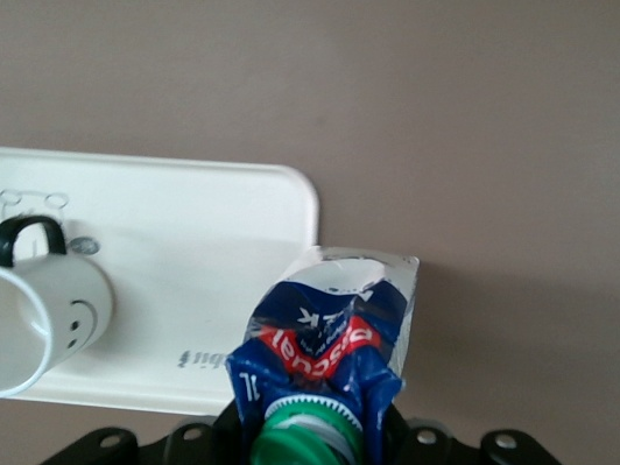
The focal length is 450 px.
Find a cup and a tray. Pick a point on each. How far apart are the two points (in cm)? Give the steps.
Cup: pixel (40, 309), depth ~ 30.8 cm
Tray: pixel (190, 239), depth ~ 38.1 cm
Difference across the image ~ 9.2 cm
Depth difference = 38.1 - 30.8 = 7.3 cm
Straight-line distance = sqrt(difference across the image**2 + depth difference**2) = sqrt(9.2**2 + 7.3**2) = 11.7 cm
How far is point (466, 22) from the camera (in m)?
0.351
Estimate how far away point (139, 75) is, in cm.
36.6
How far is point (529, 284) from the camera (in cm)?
37.6
